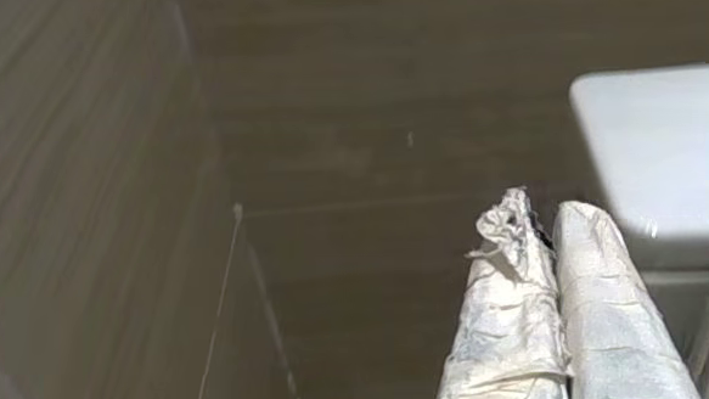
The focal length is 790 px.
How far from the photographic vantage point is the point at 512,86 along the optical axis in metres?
0.646

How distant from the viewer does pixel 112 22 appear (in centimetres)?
51.5

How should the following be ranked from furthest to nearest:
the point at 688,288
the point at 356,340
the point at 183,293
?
1. the point at 356,340
2. the point at 183,293
3. the point at 688,288

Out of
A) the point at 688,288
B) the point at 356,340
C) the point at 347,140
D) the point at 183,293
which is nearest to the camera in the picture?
the point at 688,288

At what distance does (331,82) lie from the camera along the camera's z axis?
0.646m

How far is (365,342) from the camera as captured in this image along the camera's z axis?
817 mm

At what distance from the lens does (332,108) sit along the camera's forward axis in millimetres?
661

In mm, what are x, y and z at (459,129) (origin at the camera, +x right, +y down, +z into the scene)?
(88, -59, 670)

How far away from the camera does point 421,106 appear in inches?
25.93

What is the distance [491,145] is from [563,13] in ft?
0.414

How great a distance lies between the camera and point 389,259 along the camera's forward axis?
754mm

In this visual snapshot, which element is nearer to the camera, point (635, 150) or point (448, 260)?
point (635, 150)

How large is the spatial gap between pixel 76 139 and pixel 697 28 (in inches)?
18.12

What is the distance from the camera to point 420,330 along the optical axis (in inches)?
31.89

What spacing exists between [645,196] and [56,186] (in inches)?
11.68

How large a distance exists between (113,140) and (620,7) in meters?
0.379

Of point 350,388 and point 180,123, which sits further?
point 350,388

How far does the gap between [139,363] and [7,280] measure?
0.467 ft

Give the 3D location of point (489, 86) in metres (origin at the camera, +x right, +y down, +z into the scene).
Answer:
(0.110, -0.091, 0.647)

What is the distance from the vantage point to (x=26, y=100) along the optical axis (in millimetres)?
400

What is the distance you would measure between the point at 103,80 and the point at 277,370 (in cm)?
40.9

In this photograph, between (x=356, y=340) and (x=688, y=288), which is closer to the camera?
(x=688, y=288)

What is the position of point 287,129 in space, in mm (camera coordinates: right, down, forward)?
(-53, -56, 671)
